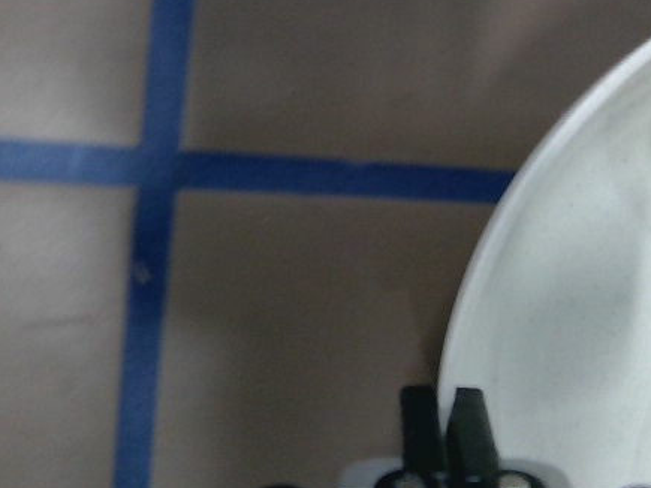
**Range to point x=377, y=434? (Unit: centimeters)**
about 21.7 centimetres

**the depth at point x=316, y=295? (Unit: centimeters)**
about 20.2 centimetres

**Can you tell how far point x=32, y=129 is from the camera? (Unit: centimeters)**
about 17.6 centimetres

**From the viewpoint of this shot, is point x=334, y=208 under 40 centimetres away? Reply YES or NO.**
YES

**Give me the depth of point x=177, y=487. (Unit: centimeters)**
about 20.5 centimetres

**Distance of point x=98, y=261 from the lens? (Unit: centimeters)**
about 18.7 centimetres

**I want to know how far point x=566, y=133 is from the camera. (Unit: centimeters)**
about 16.3 centimetres

